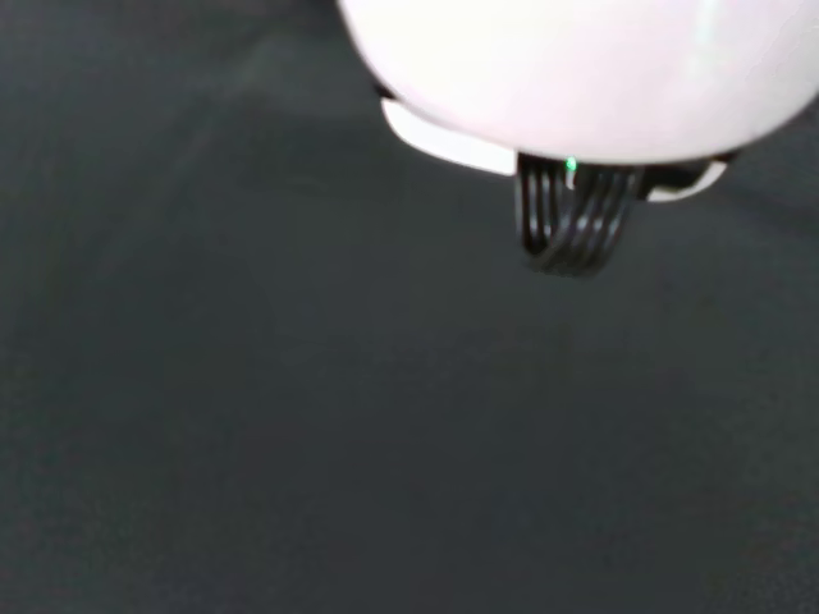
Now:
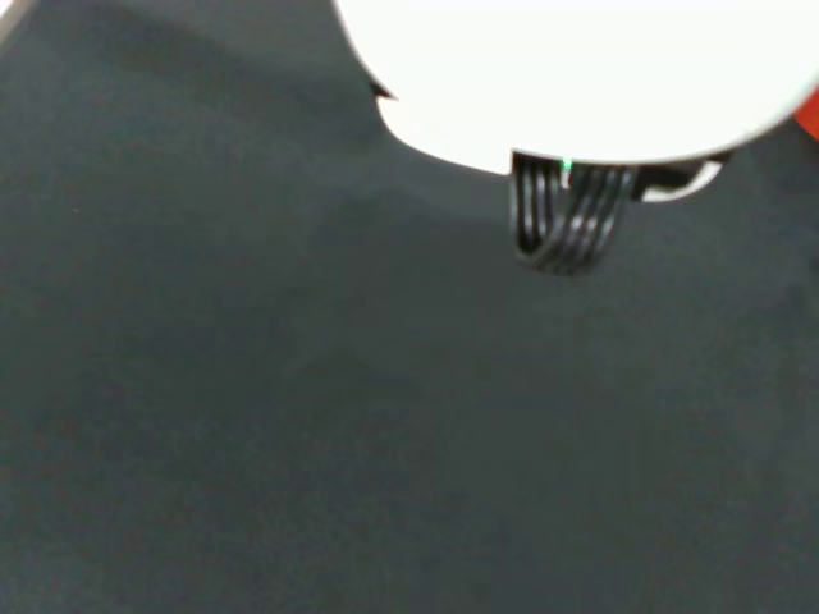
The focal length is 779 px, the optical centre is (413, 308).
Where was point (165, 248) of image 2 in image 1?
[56, 156]
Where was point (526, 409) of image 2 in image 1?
[351, 295]
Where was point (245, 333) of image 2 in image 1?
[112, 228]
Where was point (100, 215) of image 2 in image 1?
[7, 129]
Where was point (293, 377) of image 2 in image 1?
[148, 267]
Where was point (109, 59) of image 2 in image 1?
[39, 0]
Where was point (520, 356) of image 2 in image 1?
[353, 248]
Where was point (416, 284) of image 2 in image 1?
[271, 186]
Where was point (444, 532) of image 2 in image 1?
[255, 398]
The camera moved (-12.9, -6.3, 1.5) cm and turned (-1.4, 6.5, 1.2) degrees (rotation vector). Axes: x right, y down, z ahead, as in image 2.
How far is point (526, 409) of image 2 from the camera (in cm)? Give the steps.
In image 1: (351, 295)
Lens distortion: small
Corrected for the turn = (351, 295) rotated by (1.4, -6.5, -1.2) degrees = (260, 278)
Disparity in x = 260 - 526 = -266 px
Pixels from centre = 260 - 413 = -153 px
Depth = (focal length × move right - pixels from centre × move ahead) / disparity = (779 × (-12.9) - (-153) × 1.5) / (-266) = (-10049.1 - (-229.5)) / (-266) = -9819.6 / (-266) = 36.9 cm
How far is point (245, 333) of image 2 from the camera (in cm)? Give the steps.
In image 1: (112, 228)
Lens distortion: small
Corrected for the turn = (112, 228) rotated by (1.4, -6.5, -1.2) degrees = (2, 212)
Disparity in x = 2 - 245 = -243 px
Pixels from centre = 2 - 413 = -411 px
Depth = (focal length × move right - pixels from centre × move ahead) / disparity = (779 × (-12.9) - (-411) × 1.5) / (-243) = (-10049.1 - (-616.5)) / (-243) = -9432.6 / (-243) = 38.8 cm
